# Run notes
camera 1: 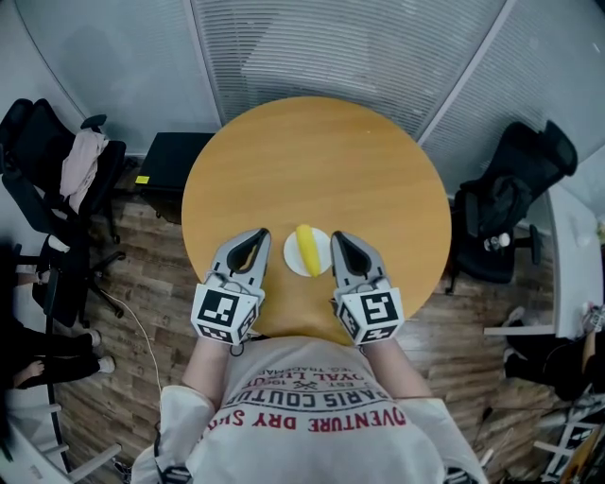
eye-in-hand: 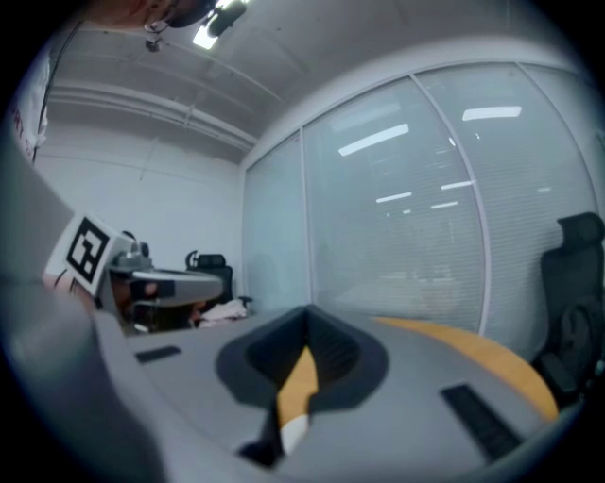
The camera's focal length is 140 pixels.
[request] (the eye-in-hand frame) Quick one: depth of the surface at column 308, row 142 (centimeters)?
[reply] 113.2 cm
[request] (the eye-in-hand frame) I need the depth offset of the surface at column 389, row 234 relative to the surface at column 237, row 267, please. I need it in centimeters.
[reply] -109.3 cm
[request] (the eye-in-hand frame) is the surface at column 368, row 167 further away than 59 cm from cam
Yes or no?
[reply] yes
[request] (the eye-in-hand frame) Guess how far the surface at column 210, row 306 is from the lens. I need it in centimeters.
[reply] 133.4 cm
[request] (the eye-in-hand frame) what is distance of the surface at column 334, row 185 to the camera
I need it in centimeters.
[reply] 96.5 cm
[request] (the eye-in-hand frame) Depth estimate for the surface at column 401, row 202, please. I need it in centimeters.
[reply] 68.1 cm
